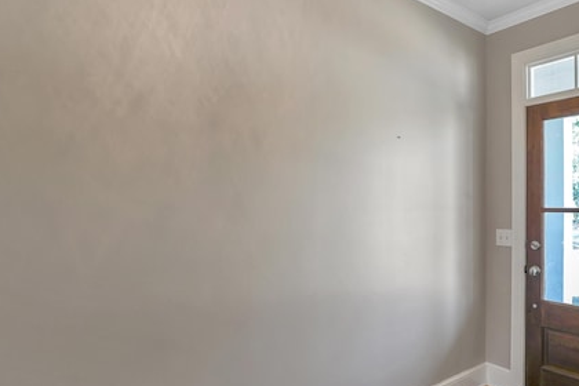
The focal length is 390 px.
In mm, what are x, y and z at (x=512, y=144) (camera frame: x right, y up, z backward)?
(1596, 346, -2688)

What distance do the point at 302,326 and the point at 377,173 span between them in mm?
943

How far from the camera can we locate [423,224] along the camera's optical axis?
2434 mm

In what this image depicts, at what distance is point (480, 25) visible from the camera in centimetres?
284

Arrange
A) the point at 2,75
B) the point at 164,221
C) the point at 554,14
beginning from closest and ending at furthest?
the point at 2,75
the point at 164,221
the point at 554,14

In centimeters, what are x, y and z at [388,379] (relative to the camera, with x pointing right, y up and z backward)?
(58, -110, -219)

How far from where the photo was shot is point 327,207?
199cm

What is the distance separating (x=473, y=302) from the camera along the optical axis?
2.72 m

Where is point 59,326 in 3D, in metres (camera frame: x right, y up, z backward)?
(-0.77, -0.45, -1.35)

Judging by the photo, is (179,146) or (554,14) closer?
(179,146)

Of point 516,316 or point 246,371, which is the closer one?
point 246,371

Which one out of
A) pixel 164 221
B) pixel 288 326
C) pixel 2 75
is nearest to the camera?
pixel 2 75

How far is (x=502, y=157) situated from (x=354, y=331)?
172 centimetres

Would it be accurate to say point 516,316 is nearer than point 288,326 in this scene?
No

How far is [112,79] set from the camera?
4.84ft

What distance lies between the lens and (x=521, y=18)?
2.68 metres

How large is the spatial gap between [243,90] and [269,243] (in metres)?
0.69

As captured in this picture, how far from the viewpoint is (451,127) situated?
2648mm

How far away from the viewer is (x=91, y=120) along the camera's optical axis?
1434 millimetres

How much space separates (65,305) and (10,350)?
0.19m

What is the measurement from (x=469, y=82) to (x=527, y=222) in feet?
3.56

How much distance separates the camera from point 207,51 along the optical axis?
1.67m

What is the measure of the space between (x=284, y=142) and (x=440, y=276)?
1.46 metres
